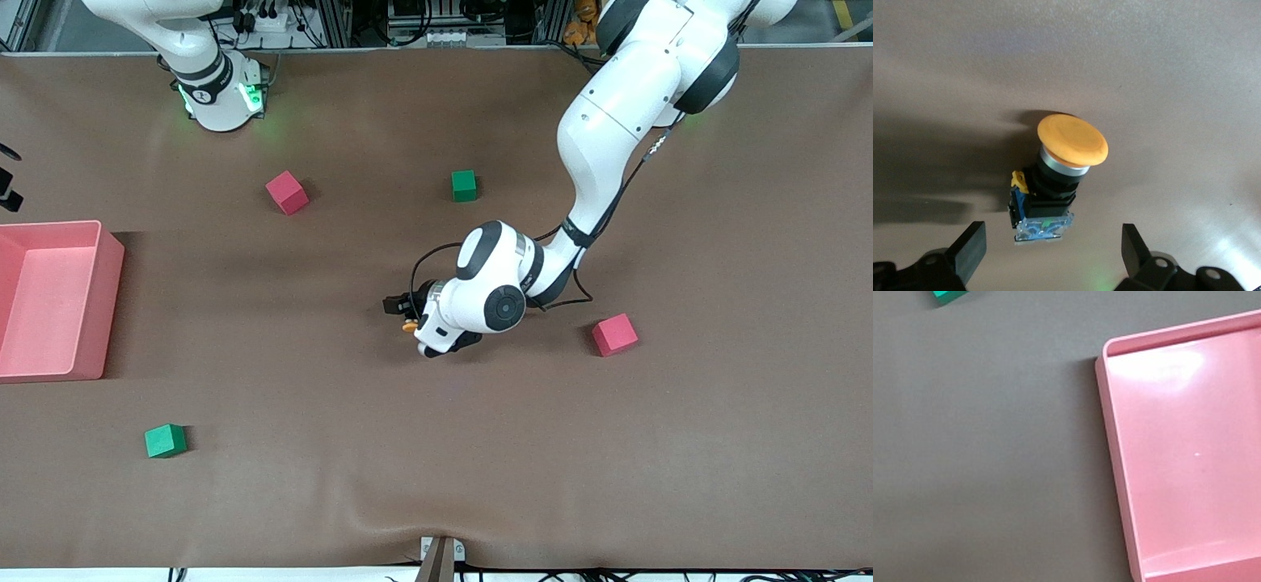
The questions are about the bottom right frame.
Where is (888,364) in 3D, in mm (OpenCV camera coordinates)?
(-229, -94, 605)

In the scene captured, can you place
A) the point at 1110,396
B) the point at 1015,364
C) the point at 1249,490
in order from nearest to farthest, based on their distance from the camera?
the point at 1110,396 < the point at 1015,364 < the point at 1249,490

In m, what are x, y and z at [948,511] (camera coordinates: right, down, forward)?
(-0.156, 0.099, 0.625)

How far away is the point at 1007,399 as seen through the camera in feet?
2.06

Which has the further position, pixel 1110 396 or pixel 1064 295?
pixel 1064 295

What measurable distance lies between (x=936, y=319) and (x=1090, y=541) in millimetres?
353

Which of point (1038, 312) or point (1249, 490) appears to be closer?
point (1038, 312)

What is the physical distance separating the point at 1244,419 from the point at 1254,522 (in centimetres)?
13.7

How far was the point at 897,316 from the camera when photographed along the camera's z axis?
1.982ft

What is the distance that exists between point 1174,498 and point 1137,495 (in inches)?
1.96

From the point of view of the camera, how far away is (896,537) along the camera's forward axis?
61.7cm

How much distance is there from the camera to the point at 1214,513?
0.67 m

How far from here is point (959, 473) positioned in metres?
0.62

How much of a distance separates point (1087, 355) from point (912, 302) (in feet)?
0.76

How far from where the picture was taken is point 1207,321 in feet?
1.87

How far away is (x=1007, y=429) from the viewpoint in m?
0.63

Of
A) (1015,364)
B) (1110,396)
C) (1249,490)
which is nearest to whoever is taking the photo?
(1110,396)

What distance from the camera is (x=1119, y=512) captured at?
0.66m

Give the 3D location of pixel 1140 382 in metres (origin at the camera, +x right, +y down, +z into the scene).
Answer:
(0.091, -0.069, 0.648)

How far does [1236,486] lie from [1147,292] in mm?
276

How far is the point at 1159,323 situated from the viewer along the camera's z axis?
64.8cm

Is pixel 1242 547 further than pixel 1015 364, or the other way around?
pixel 1242 547

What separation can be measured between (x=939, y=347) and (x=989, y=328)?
6.8 cm
